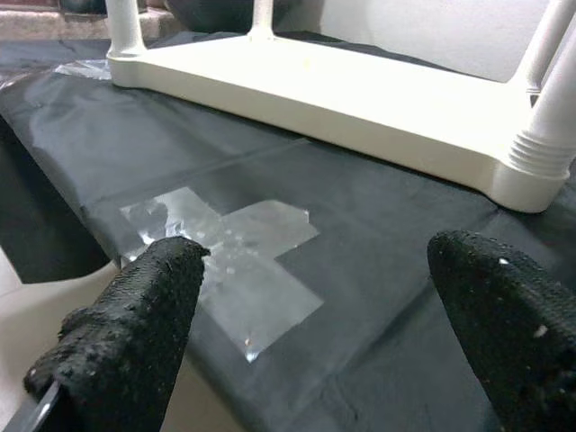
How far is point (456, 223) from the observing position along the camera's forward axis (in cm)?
28.9

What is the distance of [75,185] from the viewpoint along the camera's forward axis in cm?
29.0

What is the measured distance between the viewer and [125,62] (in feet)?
1.590

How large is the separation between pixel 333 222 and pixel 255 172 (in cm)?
9.7

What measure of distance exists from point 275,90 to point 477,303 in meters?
0.386

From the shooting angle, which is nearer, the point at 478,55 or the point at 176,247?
the point at 176,247

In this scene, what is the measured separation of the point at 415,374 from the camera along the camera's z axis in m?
0.172

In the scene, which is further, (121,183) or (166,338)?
(121,183)

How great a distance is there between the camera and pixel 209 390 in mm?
176

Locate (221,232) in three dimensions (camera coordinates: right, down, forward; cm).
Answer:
(-5.0, 1.2, 25.7)

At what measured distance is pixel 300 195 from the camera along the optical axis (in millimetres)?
307

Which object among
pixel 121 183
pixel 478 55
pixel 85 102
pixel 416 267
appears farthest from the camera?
pixel 478 55

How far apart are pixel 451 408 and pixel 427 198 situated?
19.4 centimetres

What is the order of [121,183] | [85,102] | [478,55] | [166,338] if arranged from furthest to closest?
[478,55], [85,102], [121,183], [166,338]

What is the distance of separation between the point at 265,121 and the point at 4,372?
2.923 ft

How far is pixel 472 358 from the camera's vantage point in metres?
0.082

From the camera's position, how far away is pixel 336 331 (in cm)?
19.3

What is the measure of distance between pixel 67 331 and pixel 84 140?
34.9 cm

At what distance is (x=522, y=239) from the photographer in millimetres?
280

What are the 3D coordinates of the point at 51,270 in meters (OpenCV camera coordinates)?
(-0.567, 0.128, 0.858)

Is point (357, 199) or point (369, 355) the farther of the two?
point (357, 199)

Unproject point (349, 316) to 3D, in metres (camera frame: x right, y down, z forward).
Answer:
(0.031, 0.055, 0.202)

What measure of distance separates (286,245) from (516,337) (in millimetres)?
189
